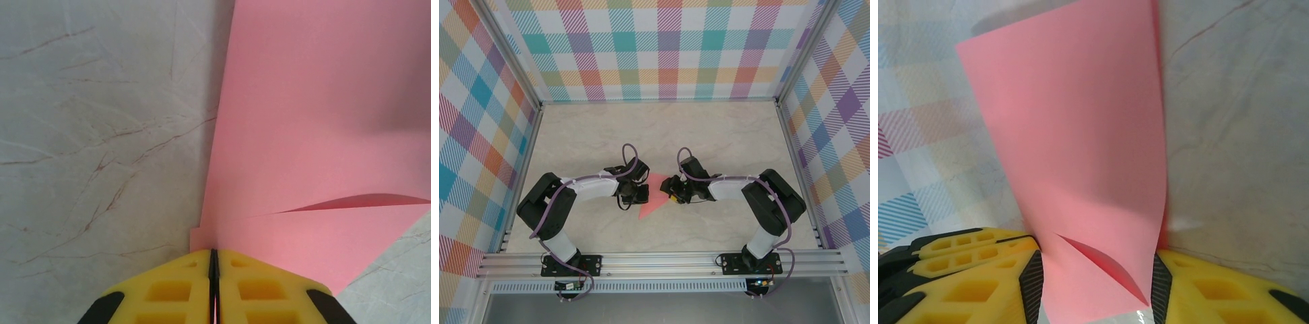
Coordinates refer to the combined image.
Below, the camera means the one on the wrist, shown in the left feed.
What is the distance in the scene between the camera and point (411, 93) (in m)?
0.098

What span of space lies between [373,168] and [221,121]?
0.067 m

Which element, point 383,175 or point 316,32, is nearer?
point 316,32

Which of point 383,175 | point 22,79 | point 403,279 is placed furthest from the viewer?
point 403,279

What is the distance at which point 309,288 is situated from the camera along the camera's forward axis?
0.064m

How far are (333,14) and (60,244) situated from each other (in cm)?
10.5

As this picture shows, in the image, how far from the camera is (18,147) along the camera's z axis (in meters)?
0.064

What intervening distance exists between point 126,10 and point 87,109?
2.6 centimetres

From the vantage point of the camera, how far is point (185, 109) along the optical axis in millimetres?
75

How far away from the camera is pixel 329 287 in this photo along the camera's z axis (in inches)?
4.67

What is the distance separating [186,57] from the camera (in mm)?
71

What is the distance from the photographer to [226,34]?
72 millimetres

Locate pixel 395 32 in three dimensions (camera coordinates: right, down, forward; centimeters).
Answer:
(6.2, -4.4, 8.9)

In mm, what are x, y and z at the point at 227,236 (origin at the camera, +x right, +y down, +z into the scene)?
(5, 26, 92)

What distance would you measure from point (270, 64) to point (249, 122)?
18 millimetres

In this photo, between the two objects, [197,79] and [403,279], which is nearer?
[197,79]

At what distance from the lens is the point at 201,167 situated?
8.2cm

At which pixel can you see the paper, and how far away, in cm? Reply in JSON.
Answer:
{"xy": [316, 135], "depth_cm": 9.1}
